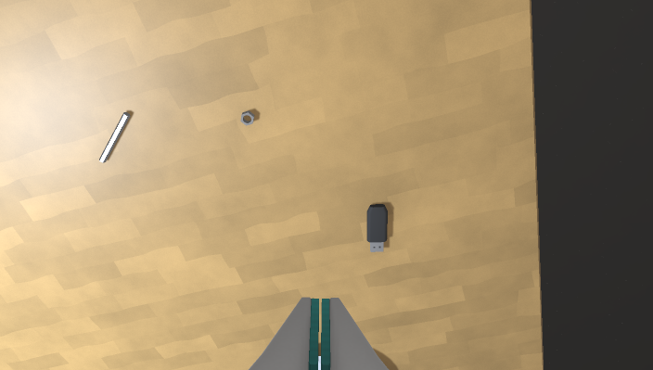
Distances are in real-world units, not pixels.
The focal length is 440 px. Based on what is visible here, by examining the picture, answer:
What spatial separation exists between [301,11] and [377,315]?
304 mm

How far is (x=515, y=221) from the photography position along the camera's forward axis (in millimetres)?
402

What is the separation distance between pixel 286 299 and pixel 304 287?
2.6 centimetres

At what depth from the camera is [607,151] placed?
1.383 meters

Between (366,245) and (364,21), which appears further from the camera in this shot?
(366,245)

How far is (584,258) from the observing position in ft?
5.200

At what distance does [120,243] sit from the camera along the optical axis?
1.341 ft

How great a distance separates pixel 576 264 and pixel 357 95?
1.571m

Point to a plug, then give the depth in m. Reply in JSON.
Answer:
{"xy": [377, 226], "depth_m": 0.394}

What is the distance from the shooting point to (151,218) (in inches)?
15.57

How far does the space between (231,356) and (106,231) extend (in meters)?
0.198

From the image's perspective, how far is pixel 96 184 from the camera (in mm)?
378

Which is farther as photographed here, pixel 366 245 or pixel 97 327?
pixel 97 327

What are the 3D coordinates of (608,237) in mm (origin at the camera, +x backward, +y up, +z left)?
(-1543, -184, -975)

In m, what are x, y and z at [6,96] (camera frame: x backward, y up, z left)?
(-0.340, 0.069, 0.249)

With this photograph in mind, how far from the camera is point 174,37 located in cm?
32.0

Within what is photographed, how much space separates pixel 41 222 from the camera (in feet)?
1.300

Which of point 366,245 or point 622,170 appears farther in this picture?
point 622,170

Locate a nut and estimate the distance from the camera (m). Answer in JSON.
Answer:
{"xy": [247, 121], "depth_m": 0.350}
